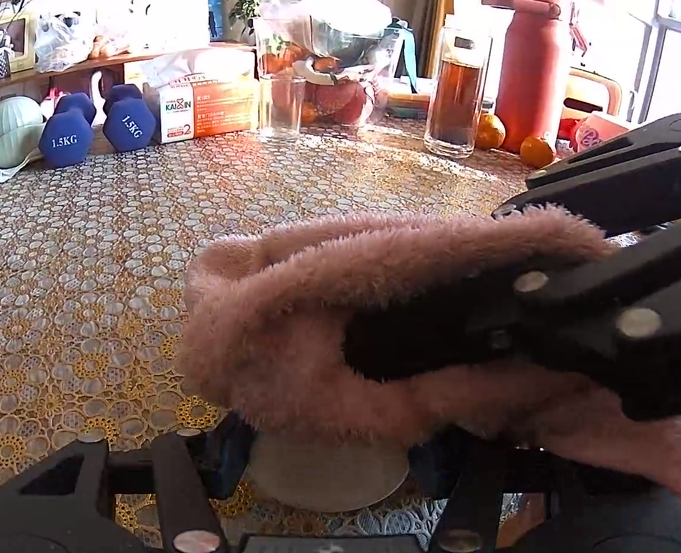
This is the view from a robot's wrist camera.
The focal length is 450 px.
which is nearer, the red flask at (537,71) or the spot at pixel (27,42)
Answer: red flask at (537,71)
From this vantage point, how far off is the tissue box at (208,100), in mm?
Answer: 494
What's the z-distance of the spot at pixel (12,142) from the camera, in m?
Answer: 0.400
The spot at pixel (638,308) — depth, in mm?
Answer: 62
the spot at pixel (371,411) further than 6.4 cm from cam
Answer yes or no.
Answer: yes
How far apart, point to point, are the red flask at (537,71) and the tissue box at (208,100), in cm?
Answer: 43.5
